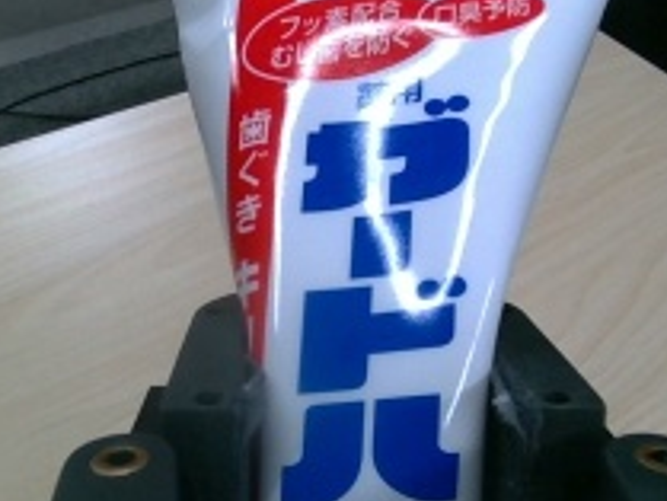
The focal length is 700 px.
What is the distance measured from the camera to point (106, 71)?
58.37 inches

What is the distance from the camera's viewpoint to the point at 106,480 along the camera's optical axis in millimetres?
65

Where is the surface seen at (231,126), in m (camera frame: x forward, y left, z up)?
(0.086, 0.013, 0.015)

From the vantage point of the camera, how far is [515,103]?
0.277 feet

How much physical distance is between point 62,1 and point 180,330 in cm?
153.5

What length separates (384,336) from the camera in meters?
0.08

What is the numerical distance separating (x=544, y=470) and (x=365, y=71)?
4.9 centimetres

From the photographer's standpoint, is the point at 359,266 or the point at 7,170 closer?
the point at 359,266

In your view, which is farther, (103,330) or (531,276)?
(531,276)

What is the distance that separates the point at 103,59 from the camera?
1.50 meters

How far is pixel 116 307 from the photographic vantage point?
299 mm

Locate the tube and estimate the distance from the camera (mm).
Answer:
[387,304], 83 mm

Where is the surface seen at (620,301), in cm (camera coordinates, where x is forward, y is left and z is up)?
(35.5, -14.3, -2.6)

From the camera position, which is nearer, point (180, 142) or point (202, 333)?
point (202, 333)

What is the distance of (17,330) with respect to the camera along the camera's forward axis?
28.2cm

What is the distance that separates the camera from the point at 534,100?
0.279ft
